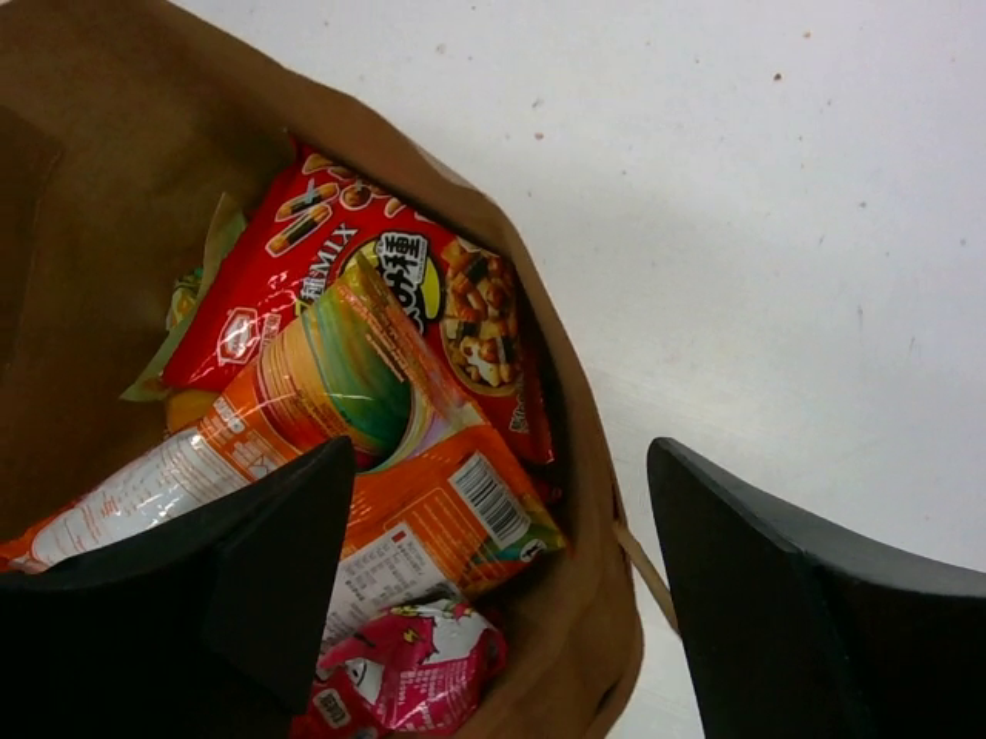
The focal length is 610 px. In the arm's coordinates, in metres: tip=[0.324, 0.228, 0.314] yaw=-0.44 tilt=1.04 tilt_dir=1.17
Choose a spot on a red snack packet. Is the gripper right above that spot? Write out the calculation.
Red snack packet: at (319, 216)
Spot straight below the gripper: (515, 459)
Error right in the image ≈ -0.069 m
Error up in the image ≈ 0.086 m
Image right, in the arm's axes = (cos(yaw), sin(yaw)) = (cos(-0.44), sin(-0.44)) = (0.905, -0.426)
Image up, in the arm's axes = (-sin(yaw), cos(yaw)) = (0.426, 0.905)
Move = error right × image right + error up × image up = -0.069 × (0.905, -0.426) + 0.086 × (0.426, 0.905) = (-0.026, 0.107) m
New position = tip + move = (0.324, 0.228) + (-0.026, 0.107) = (0.298, 0.335) m
Distance to move = √((-0.026)² + 0.107²) = 0.110 m
Lined up (within 0.02 m)? 0.110 ≥ 0.02, so no
